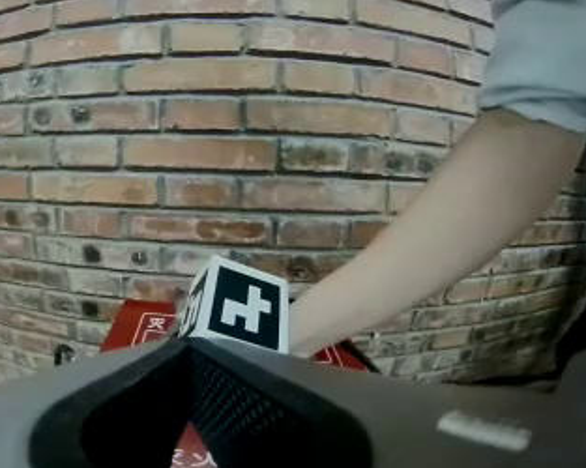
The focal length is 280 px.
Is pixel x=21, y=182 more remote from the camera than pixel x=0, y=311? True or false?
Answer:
false
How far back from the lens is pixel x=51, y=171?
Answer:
0.338 m
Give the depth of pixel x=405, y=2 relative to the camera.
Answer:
0.408 m
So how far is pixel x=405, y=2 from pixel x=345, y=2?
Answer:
0.113 m
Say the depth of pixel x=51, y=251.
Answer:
0.374 m
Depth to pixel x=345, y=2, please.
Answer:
0.384 m
